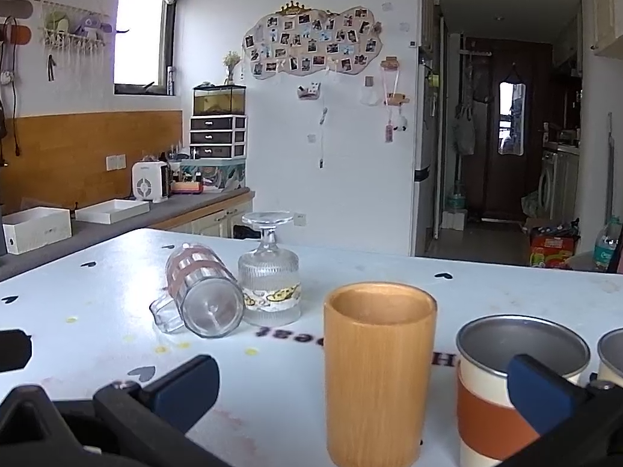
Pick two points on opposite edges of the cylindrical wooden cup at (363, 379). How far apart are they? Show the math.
Physical span ≈ 6.4 cm
Endpoints: (324, 379), (429, 379)
Span in the image = 429 − 324 = 105 px
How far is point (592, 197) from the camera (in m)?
2.37
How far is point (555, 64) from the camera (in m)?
4.00
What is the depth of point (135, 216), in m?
1.97
